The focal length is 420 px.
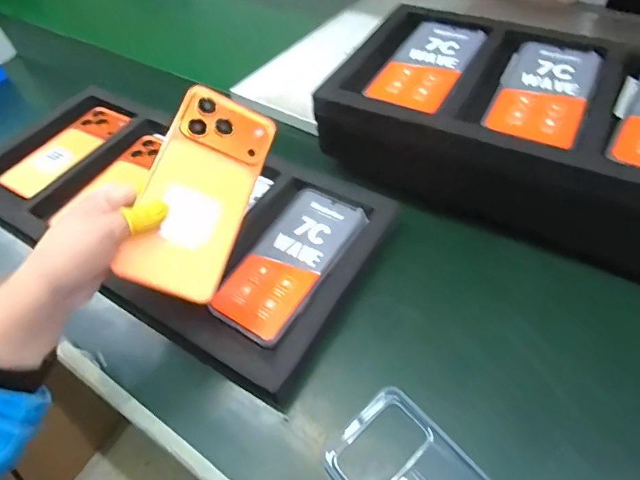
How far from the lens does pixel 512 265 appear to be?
397mm

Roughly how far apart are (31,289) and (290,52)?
1.637 ft

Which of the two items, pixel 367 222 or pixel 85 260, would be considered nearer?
pixel 85 260

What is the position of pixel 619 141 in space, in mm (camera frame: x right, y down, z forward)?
(246, -81, 347)

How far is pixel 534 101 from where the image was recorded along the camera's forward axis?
390 mm

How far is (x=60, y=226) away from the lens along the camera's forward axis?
281mm

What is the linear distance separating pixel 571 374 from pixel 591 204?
0.143 m

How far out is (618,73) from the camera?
41.3 cm

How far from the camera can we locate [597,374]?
1.149 ft

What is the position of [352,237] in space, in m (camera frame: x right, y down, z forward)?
(0.032, -0.002, 0.406)

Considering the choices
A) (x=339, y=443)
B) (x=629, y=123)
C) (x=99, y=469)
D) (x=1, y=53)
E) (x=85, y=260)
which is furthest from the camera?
(x=99, y=469)

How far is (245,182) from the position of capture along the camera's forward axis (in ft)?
1.129

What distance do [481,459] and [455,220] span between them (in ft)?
0.697

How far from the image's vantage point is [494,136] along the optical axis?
1.160 ft

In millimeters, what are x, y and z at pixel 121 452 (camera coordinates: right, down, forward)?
(-478, 511, 1012)

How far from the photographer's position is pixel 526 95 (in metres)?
0.395

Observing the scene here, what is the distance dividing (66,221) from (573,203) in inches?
15.16

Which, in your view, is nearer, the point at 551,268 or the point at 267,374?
the point at 267,374

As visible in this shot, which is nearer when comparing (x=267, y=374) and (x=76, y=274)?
(x=76, y=274)

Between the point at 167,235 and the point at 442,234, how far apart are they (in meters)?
0.260

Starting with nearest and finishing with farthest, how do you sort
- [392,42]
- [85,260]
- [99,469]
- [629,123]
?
1. [85,260]
2. [629,123]
3. [392,42]
4. [99,469]

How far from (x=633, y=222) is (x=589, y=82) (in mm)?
155

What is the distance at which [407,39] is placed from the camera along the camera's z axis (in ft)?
1.543
